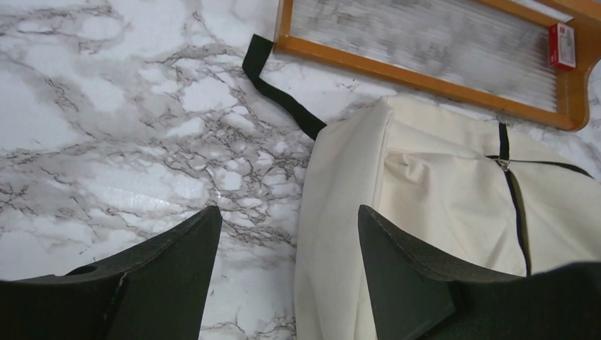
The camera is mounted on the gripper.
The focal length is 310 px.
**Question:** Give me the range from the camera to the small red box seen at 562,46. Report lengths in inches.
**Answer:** 19.0 inches

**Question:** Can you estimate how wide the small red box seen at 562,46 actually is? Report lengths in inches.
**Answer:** 1.6 inches

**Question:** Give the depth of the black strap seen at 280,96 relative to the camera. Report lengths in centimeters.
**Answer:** 35.8 centimeters

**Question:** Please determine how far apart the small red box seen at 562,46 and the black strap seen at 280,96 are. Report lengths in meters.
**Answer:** 0.470 meters

